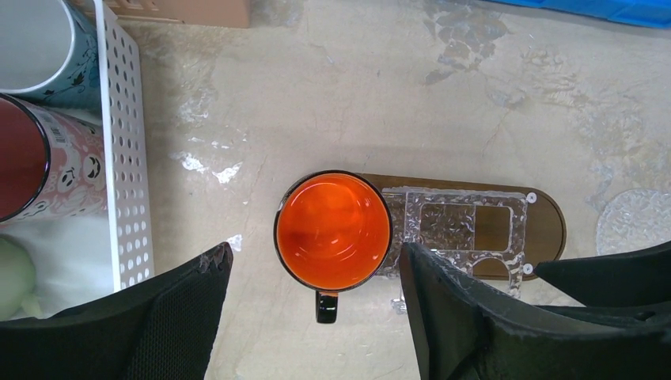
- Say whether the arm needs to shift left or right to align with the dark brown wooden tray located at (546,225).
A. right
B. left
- A
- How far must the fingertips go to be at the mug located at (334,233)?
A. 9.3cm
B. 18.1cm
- B
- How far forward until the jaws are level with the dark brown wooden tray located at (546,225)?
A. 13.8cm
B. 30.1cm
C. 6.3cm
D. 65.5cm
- A
